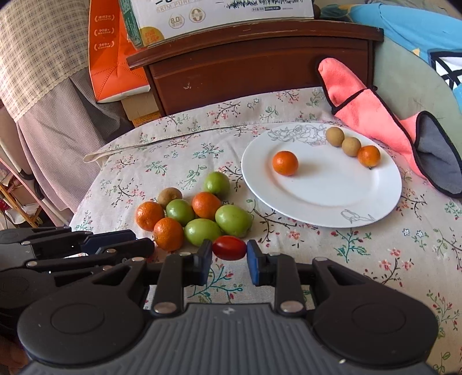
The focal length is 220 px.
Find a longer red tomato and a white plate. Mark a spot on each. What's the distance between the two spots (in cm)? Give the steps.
Longer red tomato: pixel (228, 247), depth ~ 13.3 cm
White plate: pixel (331, 190), depth ~ 21.7 cm
Gap in the image plane ~ 11.9 cm
Depth gap = 21.7 - 13.3 = 8.4 cm
Total distance = sqrt(gap in the image plane**2 + depth gap**2) = sqrt(11.9**2 + 8.4**2) = 14.6 cm
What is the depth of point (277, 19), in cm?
29.8
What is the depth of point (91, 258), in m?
0.112
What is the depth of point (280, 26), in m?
0.265
